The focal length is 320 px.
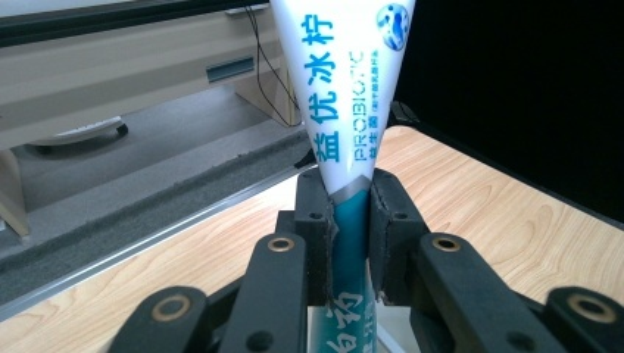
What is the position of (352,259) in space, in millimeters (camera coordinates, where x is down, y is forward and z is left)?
(24, 91, -12)

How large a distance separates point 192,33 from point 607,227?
4.094ft

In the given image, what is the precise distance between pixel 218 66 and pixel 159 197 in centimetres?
57.8

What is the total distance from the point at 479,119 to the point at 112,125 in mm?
1631

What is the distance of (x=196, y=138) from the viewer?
157.6 cm

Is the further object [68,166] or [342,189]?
[68,166]

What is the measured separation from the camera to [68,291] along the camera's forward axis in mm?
298

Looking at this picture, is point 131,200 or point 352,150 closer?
point 352,150

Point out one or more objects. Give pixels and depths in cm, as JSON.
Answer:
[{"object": "tube", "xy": [346, 96], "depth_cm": 8.5}]

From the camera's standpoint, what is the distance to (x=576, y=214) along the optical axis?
14.69 inches

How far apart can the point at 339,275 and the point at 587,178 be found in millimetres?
1345

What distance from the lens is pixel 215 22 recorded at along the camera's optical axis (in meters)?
1.189

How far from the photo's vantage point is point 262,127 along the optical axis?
5.476ft

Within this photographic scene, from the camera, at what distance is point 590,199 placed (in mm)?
1096

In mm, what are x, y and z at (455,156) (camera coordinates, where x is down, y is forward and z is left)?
(-28, 466, -212)

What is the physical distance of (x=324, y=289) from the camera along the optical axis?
8.1 centimetres

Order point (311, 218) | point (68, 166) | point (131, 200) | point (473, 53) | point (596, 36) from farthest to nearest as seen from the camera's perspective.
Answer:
point (68, 166), point (131, 200), point (473, 53), point (596, 36), point (311, 218)

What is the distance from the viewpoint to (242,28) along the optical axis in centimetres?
126.4
